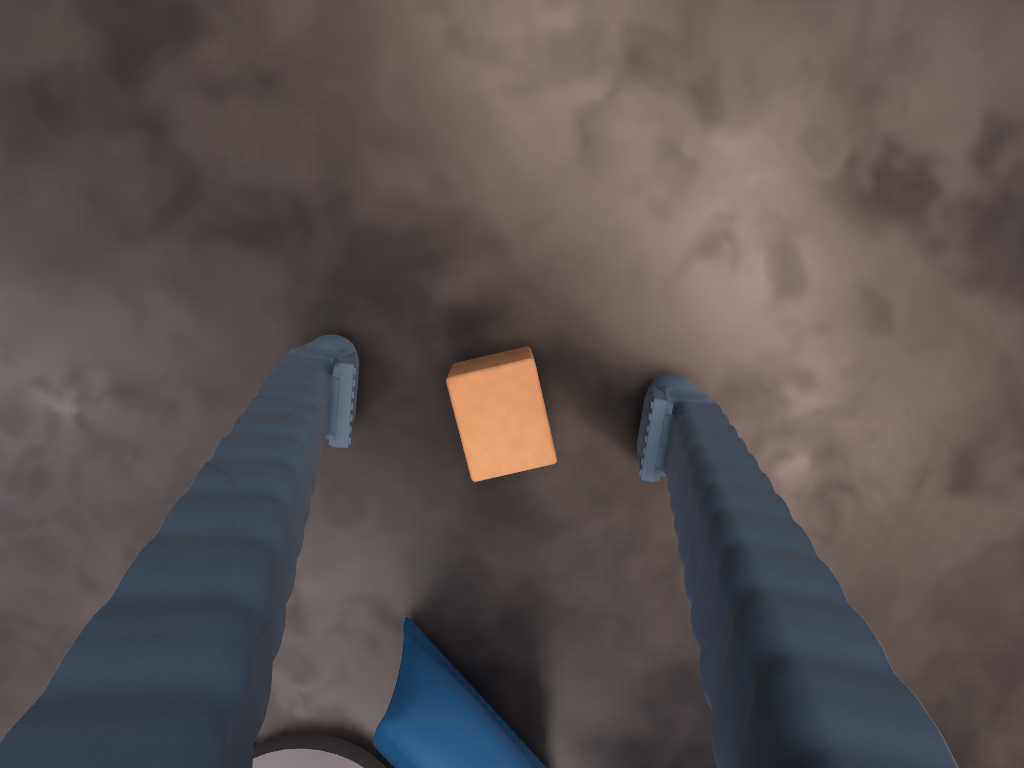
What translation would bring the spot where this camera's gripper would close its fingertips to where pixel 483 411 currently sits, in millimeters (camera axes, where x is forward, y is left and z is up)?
(-31, 7, -2)

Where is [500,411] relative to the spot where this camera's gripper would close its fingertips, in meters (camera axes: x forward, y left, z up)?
(-0.031, -0.001, -0.002)

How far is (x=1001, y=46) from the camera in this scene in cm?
28.1

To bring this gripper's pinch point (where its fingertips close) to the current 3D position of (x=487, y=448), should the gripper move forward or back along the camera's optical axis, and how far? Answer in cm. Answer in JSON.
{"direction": "back", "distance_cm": 2.7}

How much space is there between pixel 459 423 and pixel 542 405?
3.8 centimetres

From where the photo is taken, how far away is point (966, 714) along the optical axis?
353 millimetres

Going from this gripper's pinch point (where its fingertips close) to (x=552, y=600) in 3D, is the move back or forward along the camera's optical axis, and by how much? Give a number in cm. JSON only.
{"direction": "forward", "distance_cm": 3.0}

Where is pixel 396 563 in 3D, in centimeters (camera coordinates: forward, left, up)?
(32.7, 6.1, -9.5)

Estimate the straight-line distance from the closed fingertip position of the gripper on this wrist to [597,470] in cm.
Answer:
6.3

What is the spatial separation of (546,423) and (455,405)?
41 mm

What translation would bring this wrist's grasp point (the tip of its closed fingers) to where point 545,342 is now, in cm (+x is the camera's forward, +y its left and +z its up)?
(0.2, -2.2, 3.0)

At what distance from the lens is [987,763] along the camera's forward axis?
0.360m

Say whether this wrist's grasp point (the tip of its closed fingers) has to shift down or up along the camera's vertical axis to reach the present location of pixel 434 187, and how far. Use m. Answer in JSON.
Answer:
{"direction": "up", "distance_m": 0.102}

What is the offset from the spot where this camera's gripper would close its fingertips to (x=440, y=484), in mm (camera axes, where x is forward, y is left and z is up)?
(16, 31, -42)

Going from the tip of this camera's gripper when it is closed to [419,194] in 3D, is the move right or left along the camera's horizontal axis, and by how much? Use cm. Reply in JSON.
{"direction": "left", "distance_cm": 3.8}

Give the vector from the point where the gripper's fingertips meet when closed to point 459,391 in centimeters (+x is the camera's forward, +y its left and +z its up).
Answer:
(-3.3, 1.7, 0.7)

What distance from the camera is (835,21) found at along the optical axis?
0.909 ft

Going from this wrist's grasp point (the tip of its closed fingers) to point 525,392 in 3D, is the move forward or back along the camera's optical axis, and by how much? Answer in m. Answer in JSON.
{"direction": "back", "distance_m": 0.032}

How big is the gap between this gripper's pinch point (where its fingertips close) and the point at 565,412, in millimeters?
34

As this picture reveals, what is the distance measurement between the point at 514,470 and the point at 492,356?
0.185 ft
